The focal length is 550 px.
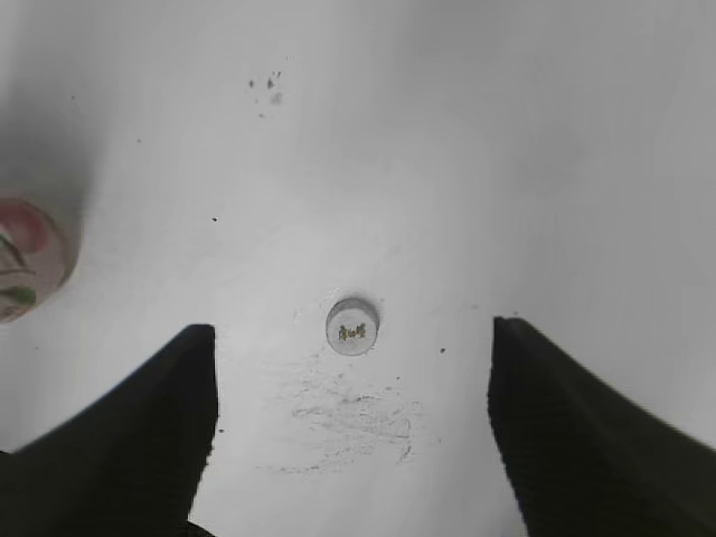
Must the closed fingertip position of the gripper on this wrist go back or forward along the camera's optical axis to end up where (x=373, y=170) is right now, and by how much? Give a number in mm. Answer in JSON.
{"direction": "forward", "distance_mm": 174}

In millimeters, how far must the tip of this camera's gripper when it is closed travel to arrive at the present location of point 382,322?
195

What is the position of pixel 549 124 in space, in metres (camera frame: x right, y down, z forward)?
(0.098, -0.064, 0.287)

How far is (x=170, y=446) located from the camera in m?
0.09

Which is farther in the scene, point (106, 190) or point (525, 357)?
point (106, 190)

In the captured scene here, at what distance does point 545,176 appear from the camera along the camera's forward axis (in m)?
0.29

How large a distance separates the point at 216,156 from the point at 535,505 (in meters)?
0.24

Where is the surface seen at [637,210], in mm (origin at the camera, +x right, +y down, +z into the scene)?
(148, -20, 297)

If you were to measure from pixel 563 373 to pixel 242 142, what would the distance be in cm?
23.5

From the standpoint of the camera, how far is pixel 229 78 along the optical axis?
0.28 meters

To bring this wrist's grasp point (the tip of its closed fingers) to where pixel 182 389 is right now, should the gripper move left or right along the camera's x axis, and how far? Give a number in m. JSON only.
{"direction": "left", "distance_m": 0.031}

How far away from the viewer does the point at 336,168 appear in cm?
29.5

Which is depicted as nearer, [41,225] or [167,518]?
[167,518]

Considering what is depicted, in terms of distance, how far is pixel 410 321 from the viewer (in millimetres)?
315

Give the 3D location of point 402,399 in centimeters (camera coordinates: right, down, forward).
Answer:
(2.4, 9.0, 32.6)

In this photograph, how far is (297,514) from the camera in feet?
1.13

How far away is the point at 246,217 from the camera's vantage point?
0.30 m

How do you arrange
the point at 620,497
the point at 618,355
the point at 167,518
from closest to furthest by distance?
the point at 620,497 → the point at 167,518 → the point at 618,355

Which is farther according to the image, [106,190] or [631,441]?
[106,190]

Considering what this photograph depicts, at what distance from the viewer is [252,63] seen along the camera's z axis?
11.13 inches

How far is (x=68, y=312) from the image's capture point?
1.038ft

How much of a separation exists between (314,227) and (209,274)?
6.6 cm

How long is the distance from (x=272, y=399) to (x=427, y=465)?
4.04 inches

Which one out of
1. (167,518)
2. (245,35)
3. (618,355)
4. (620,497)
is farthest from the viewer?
(618,355)

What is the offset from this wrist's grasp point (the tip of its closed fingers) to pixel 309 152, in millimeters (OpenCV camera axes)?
(-26, -76, 172)

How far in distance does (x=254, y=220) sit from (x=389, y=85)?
10.3cm
